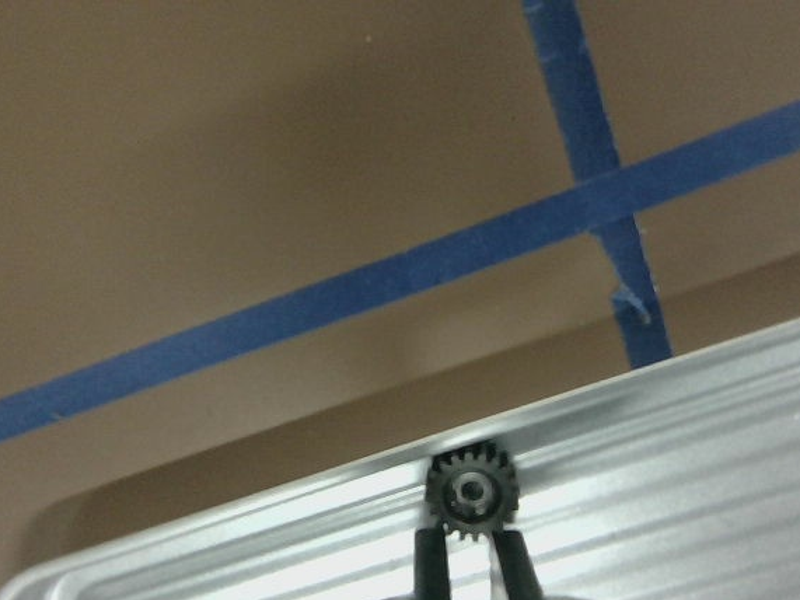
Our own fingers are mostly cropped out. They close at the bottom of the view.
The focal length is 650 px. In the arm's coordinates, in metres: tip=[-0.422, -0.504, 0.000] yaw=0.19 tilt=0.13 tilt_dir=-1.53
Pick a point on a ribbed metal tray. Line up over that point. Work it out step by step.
Ribbed metal tray: pixel (699, 463)
Spot straight below the gripper: (467, 562)
Error right in the image ~ 0.055 m
Error up in the image ~ 0.027 m
Image right, in the arm's axes = (cos(yaw), sin(yaw)) = (cos(0.19), sin(0.19)) = (0.982, 0.189)
Image up, in the arm's axes = (-sin(yaw), cos(yaw)) = (-0.189, 0.982)
Move = error right * image right + error up * image up = 0.055 * (0.982, 0.189) + 0.027 * (-0.189, 0.982) = (0.049, 0.037) m
New position = tip + move = (-0.422, -0.504) + (0.049, 0.037) = (-0.373, -0.467) m
Distance to move = sqrt(0.049**2 + 0.037**2) = 0.061 m
Lined up already (within 0.02 m)? 0.061 >= 0.02, so no
